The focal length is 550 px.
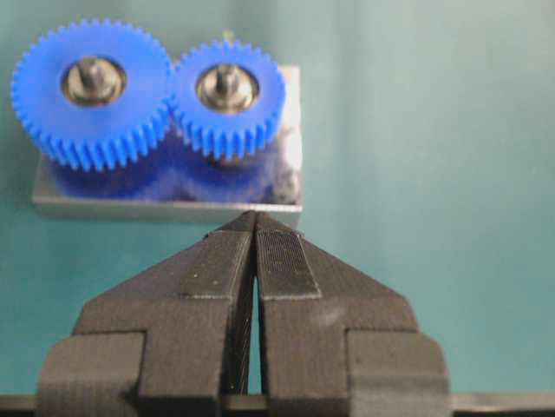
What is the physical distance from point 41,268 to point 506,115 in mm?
302

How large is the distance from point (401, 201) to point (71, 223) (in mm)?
192

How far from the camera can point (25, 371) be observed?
275 mm

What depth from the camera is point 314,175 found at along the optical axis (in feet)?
1.10

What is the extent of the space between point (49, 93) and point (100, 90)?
0.082 ft

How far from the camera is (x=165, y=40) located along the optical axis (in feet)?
1.21

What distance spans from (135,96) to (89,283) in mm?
103

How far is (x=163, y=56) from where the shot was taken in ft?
0.94

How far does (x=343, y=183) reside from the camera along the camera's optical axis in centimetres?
33.3

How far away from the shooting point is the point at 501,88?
1.218ft

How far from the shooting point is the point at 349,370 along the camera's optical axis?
7.7 centimetres

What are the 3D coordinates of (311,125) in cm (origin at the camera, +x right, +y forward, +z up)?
(2.8, 34.9, 5.0)

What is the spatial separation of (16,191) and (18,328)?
0.08 metres

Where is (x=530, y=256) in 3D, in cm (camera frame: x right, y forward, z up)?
(15.3, 32.0, -3.0)

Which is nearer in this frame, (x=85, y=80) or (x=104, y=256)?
(x=85, y=80)

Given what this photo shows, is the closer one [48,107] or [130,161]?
[48,107]

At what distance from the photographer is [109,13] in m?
0.38

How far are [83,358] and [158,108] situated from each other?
208mm

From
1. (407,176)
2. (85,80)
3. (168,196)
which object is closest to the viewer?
(85,80)

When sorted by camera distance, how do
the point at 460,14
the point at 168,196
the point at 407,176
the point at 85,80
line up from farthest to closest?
the point at 460,14, the point at 407,176, the point at 168,196, the point at 85,80

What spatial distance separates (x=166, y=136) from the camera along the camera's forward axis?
1.040 ft

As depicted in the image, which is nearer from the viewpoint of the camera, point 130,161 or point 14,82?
point 14,82

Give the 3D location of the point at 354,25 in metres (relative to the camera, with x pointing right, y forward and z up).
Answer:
(0.061, 0.387, 0.126)
